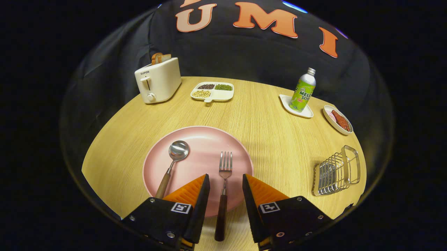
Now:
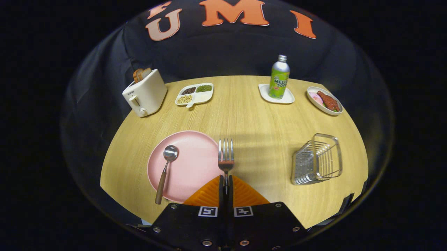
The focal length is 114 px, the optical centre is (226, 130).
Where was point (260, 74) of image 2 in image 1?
[279, 85]
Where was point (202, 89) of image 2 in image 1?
[222, 87]
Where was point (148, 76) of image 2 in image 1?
[167, 61]
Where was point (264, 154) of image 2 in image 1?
[289, 164]
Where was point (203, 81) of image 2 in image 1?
[222, 80]
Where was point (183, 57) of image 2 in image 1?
[205, 54]
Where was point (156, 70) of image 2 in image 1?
[176, 58]
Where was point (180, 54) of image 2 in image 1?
[203, 50]
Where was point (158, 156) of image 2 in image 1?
[161, 151]
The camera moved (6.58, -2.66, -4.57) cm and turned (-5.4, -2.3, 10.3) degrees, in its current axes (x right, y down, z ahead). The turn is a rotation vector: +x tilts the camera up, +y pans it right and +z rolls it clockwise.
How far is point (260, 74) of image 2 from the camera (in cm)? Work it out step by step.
In image 1: (279, 85)
Lens distortion: too large to triangulate
Depth ≈ 59.0 cm
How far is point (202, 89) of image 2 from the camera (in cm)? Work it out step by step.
In image 1: (222, 87)
Lens distortion: too large to triangulate
Depth ≈ 46.4 cm
